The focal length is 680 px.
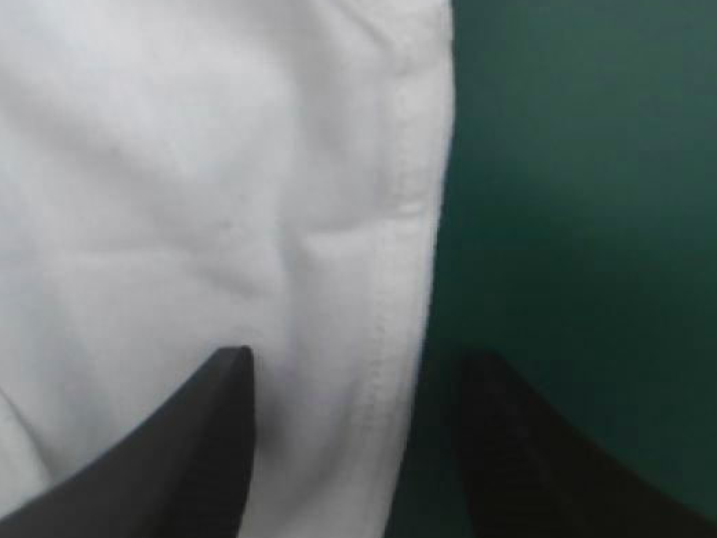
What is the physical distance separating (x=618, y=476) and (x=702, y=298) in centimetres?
4.2

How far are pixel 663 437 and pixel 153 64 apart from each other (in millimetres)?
105

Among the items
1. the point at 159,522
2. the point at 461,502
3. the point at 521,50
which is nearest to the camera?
the point at 159,522

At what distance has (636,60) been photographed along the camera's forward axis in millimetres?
98

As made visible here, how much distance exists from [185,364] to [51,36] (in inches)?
2.32

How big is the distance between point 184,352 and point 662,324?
81 mm

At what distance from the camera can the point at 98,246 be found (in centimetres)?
11.7

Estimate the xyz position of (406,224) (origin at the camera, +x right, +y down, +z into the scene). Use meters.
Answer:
(0.008, -0.007, 0.109)

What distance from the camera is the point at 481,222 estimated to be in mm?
108

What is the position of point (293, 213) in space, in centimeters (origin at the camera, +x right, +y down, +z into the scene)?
(-1.1, -0.9, 11.1)

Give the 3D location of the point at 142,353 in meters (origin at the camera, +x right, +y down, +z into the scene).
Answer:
(-0.038, 0.015, 0.123)

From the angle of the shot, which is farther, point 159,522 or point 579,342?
point 579,342

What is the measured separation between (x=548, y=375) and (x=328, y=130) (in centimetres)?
5.5

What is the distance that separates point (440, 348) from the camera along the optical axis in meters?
0.116

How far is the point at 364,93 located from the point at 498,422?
52mm

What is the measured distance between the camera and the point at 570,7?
9.6 cm

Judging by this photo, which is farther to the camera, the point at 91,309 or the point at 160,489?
the point at 91,309

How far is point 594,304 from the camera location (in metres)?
0.112

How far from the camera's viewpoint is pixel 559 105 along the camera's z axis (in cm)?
10.1

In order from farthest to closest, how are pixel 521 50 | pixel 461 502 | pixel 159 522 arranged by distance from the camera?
pixel 461 502, pixel 521 50, pixel 159 522

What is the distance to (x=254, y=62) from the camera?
105 millimetres

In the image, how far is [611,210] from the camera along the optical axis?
0.106m

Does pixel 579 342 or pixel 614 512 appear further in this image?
pixel 579 342
